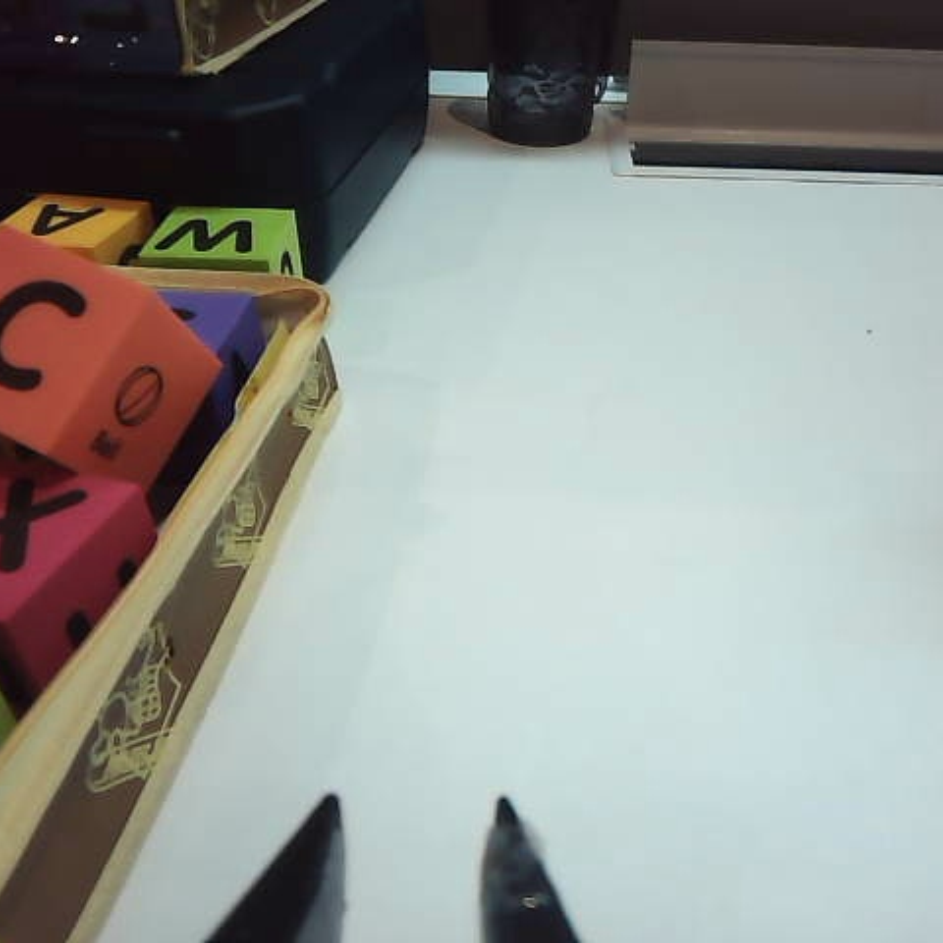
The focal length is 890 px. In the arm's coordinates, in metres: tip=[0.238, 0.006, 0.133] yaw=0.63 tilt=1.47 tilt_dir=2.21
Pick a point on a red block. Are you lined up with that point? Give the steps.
Red block: pixel (8, 564)
Going straight down, the gripper lands: below the image
Offset right in the image ~ -0.109 m
Offset up in the image ~ 0.103 m
Image right, in the arm's axes = (cos(yaw), sin(yaw)) = (cos(0.63), sin(0.63)) = (0.808, 0.589)
Image up, in the arm's axes = (-sin(yaw), cos(yaw)) = (-0.589, 0.808)
Move = offset right * image right + offset up * image up = -0.109 * (0.808, 0.589) + 0.103 * (-0.589, 0.808) = (-0.149, 0.019) m
New position = tip + move = (0.238, 0.006) + (-0.149, 0.019) = (0.089, 0.025) m
Length of the move = sqrt((-0.149)**2 + 0.019**2) = 0.150 m
Lined up (within 0.02 m)? 0.150 >= 0.02, so no
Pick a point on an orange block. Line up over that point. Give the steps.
Orange block: pixel (48, 348)
Going straight down, the gripper lands: below the image
Offset right in the image ~ -0.111 m
Offset up in the image ~ 0.152 m
Image right, in the arm's axes = (cos(yaw), sin(yaw)) = (cos(0.63), sin(0.63)) = (0.808, 0.589)
Image up, in the arm's axes = (-sin(yaw), cos(yaw)) = (-0.589, 0.808)
Move = offset right * image right + offset up * image up = -0.111 * (0.808, 0.589) + 0.152 * (-0.589, 0.808) = (-0.179, 0.057) m
New position = tip + move = (0.238, 0.006) + (-0.179, 0.057) = (0.059, 0.063) m
Length of the move = sqrt((-0.179)**2 + 0.057**2) = 0.188 m
Lined up to begin with (within 0.02 m)? 0.188 >= 0.02, so no
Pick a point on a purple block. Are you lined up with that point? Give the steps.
Purple block: pixel (222, 319)
Going straight down, the gripper lands: below the image
Offset right in the image ~ -0.091 m
Offset up in the image ~ 0.226 m
Image right, in the arm's axes = (cos(yaw), sin(yaw)) = (cos(0.63), sin(0.63)) = (0.808, 0.589)
Image up, in the arm's axes = (-sin(yaw), cos(yaw)) = (-0.589, 0.808)
Move = offset right * image right + offset up * image up = -0.091 * (0.808, 0.589) + 0.226 * (-0.589, 0.808) = (-0.207, 0.129) m
New position = tip + move = (0.238, 0.006) + (-0.207, 0.129) = (0.031, 0.135) m
Length of the move = sqrt((-0.207)**2 + 0.129**2) = 0.244 m
Lined up (within 0.02 m)? 0.244 >= 0.02, so no
